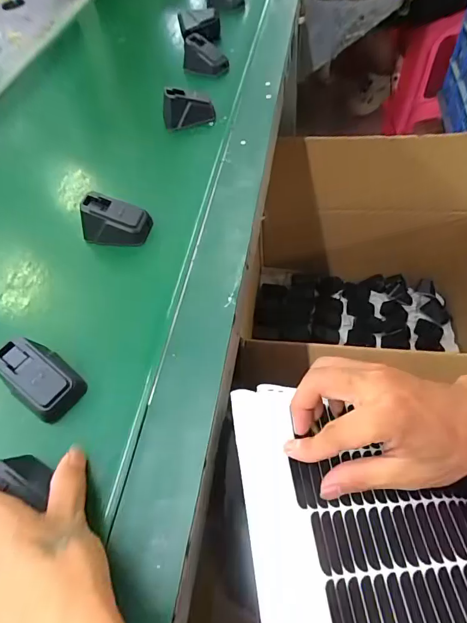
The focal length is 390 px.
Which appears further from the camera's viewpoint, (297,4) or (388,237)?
(388,237)

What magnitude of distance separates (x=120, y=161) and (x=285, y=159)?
540mm

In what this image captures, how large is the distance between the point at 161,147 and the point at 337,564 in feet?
3.388

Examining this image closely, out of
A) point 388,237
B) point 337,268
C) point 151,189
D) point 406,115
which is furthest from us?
point 406,115

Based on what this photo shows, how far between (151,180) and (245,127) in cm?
35.0

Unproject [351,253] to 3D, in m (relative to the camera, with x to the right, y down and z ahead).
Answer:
(0.281, -0.139, 0.928)

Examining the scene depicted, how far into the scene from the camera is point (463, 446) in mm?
243

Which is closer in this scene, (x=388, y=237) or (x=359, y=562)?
(x=359, y=562)

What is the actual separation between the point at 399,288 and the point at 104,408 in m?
0.826

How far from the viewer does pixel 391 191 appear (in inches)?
31.64

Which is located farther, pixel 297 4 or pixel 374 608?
pixel 297 4

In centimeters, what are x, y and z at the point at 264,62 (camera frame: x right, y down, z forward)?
(5.7, -46.2, 72.1)

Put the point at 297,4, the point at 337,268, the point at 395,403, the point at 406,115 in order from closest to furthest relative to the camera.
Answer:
the point at 395,403 → the point at 297,4 → the point at 337,268 → the point at 406,115

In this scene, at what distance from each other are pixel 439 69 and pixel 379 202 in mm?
839

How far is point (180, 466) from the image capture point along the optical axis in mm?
271

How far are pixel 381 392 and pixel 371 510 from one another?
9.3cm

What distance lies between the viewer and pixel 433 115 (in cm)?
137.9

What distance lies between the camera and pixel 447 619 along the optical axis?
0.798 feet

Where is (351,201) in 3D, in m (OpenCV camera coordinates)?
(0.251, -0.234, 0.829)

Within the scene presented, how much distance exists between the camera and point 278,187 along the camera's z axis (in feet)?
2.607

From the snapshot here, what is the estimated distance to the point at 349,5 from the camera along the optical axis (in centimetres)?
78.1

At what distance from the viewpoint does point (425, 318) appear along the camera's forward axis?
0.949m

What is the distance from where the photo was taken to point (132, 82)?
892 millimetres
